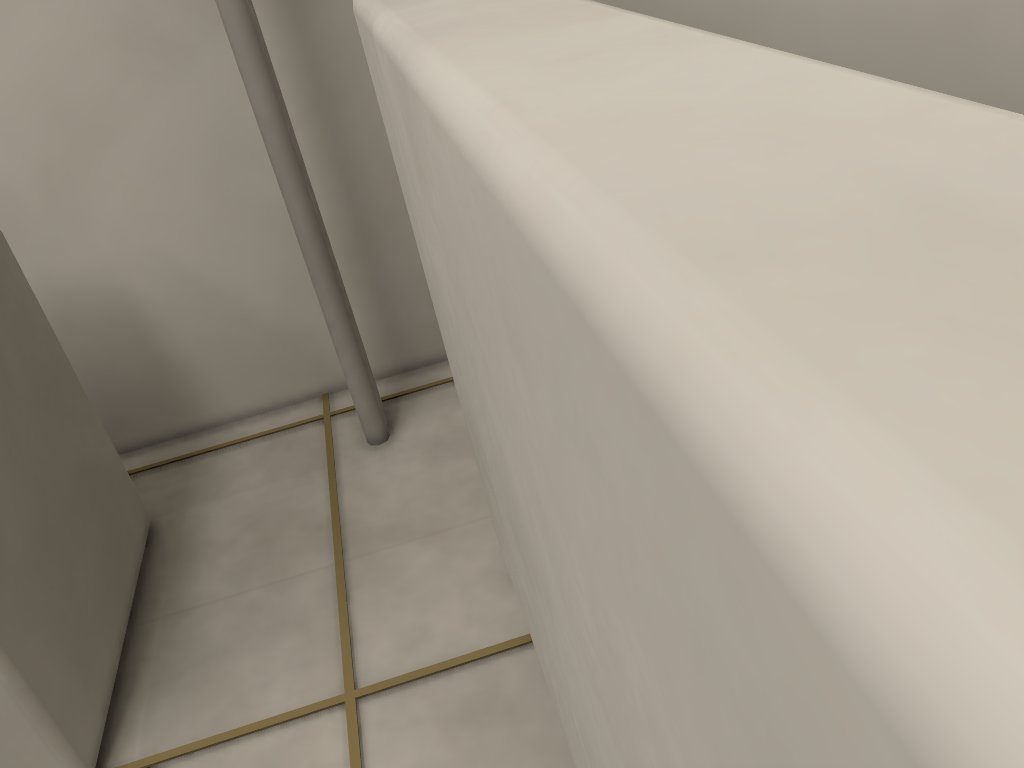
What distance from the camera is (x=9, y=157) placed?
5.340 ft

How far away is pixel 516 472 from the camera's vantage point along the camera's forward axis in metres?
0.587

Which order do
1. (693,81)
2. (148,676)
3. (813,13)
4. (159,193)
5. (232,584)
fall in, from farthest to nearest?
1. (159,193)
2. (232,584)
3. (148,676)
4. (813,13)
5. (693,81)

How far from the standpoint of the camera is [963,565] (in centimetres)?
10.6

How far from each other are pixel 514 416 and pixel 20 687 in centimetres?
91.1

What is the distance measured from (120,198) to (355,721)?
1.114 m

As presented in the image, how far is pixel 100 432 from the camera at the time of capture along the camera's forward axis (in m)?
1.551

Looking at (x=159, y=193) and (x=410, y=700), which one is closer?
(x=410, y=700)

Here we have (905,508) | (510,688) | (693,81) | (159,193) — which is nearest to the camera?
(905,508)

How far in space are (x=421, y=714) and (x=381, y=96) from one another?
2.568 feet

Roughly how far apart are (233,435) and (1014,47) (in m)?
1.769

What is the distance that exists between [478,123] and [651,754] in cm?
25.6

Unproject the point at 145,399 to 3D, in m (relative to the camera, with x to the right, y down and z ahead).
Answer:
(-0.794, 0.034, 1.903)

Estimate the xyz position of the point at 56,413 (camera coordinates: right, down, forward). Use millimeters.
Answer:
(-722, 47, 1392)

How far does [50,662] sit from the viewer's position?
1.149 m

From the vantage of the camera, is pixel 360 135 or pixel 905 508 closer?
pixel 905 508

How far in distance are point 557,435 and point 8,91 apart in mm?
1643

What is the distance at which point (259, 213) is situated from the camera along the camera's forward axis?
177.6 cm

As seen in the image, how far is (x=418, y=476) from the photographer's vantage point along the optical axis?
164.6 cm

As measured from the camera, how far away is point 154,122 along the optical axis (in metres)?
1.655

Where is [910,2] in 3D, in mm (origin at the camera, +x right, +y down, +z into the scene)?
(197, -189, 435)

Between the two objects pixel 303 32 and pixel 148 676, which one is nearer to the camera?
pixel 148 676

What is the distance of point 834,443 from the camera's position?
131mm
